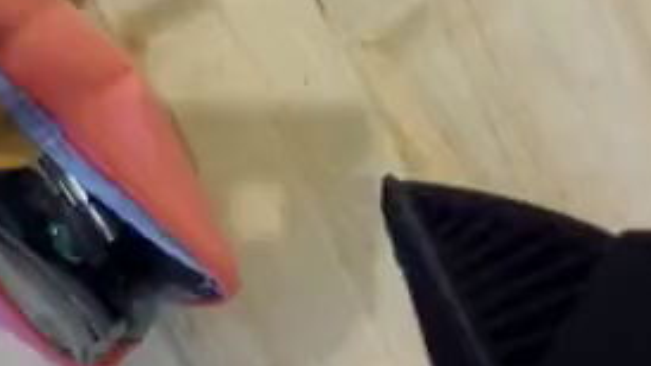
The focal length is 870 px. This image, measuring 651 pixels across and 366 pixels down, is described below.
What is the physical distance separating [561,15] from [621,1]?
0.031 m

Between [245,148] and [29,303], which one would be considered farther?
[245,148]

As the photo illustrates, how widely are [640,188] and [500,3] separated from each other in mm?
117

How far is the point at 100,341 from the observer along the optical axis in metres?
0.331

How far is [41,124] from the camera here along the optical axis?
0.987ft

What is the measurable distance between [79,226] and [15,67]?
8.6 centimetres

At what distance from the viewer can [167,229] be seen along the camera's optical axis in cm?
30.8

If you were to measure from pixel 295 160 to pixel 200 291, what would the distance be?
8.7cm

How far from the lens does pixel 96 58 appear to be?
32.3 centimetres

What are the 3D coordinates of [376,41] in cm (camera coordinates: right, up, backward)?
(2.3, 6.6, -41.2)

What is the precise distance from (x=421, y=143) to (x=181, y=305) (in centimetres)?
14.0

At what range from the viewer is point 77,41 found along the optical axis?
32.0 cm

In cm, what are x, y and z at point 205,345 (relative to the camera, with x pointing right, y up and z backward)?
(-5.6, -7.6, -40.6)

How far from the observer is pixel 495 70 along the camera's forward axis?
1.412 feet

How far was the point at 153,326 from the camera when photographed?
0.398 metres

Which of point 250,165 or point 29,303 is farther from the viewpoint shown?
point 250,165

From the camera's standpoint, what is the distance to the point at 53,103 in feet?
0.993

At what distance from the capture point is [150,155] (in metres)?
0.320

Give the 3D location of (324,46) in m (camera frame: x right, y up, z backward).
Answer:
(-0.001, 0.063, -0.405)

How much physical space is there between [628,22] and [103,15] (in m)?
0.254
